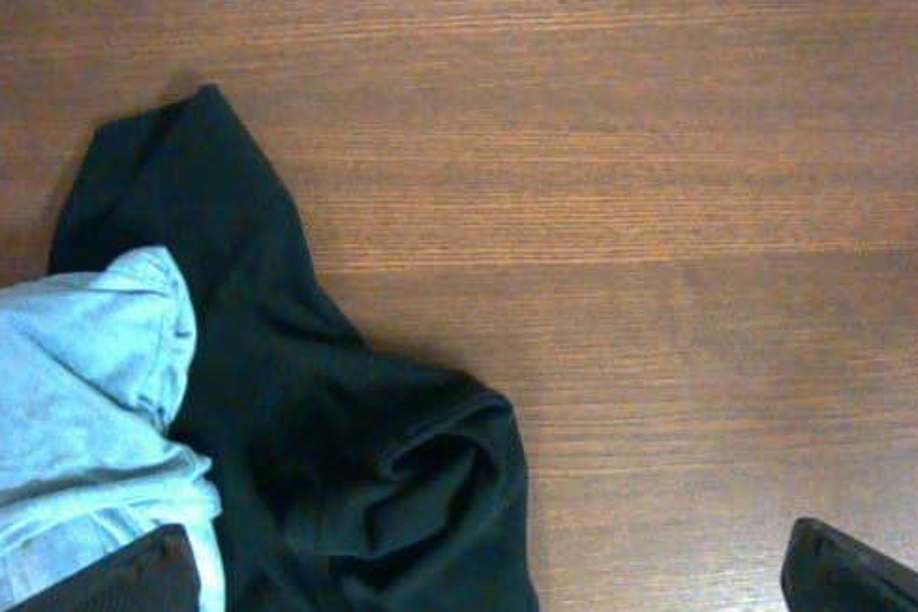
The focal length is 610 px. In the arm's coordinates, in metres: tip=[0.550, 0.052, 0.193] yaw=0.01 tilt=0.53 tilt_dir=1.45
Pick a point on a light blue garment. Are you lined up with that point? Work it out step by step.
Light blue garment: at (40, 475)
Going straight down, the gripper lands at: (464, 442)
Error right in the picture ≈ -0.167 m
Error up in the picture ≈ -0.012 m
Picture right, in the arm's axes = (cos(yaw), sin(yaw)) = (cos(0.01), sin(0.01)) = (1.000, 0.010)
Picture up, in the arm's axes = (-sin(yaw), cos(yaw)) = (-0.010, 1.000)
Move = error right × picture right + error up × picture up = -0.167 × (1.000, 0.010) + (-0.012) × (-0.010, 1.000) = (-0.167, -0.014) m
New position = tip + move = (0.550, 0.052) + (-0.167, -0.014) = (0.383, 0.038) m
Distance to move = √((-0.167)² + (-0.014)²) = 0.168 m
Lined up (within 0.02 m)? 0.168 ≥ 0.02, so no
